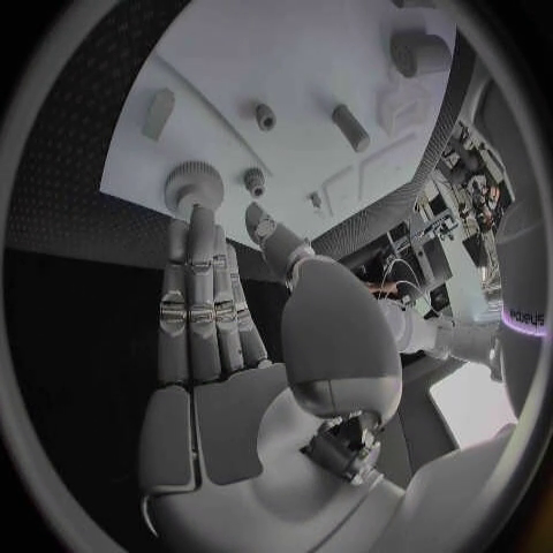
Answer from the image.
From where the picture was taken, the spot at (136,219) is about 13.2 centimeters away.
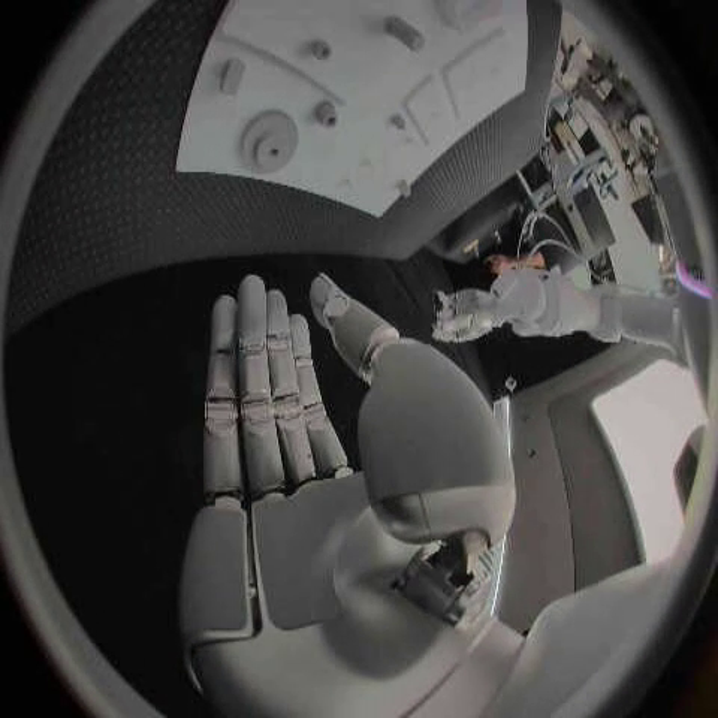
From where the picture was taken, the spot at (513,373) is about 304.0 centimeters away.
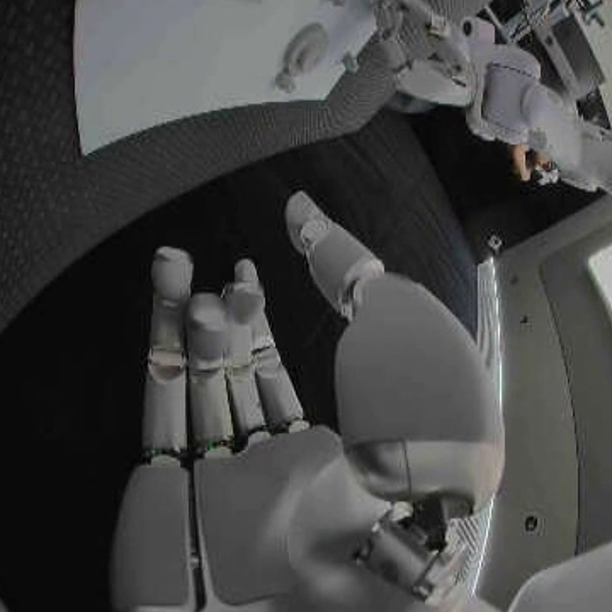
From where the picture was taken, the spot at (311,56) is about 20.3 centimeters away.
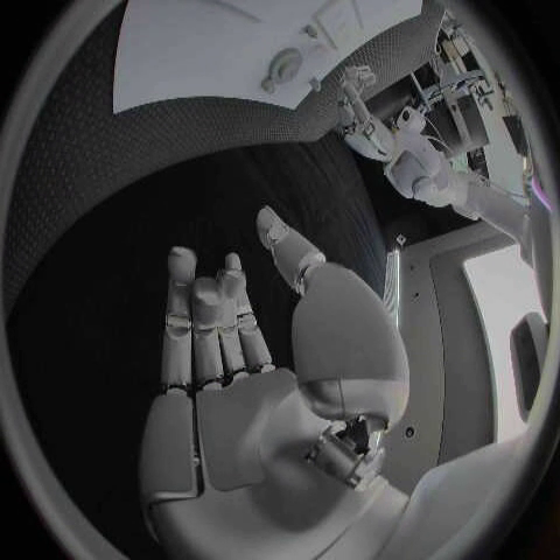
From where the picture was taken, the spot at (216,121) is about 21.3 centimeters away.
